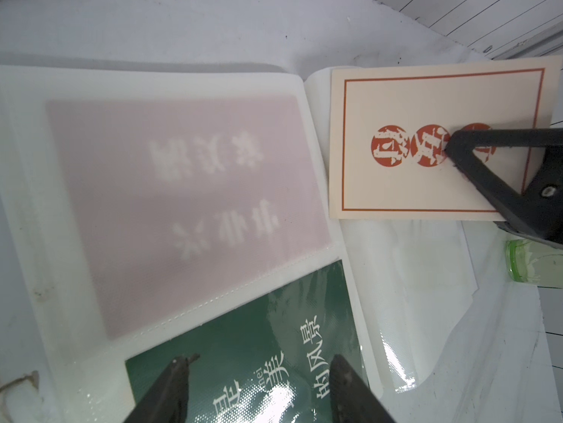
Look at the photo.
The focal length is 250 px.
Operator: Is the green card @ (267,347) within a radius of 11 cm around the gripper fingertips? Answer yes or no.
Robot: Yes.
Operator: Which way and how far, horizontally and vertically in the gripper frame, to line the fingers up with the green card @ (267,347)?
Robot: 1.0 cm right / 4.1 cm down.
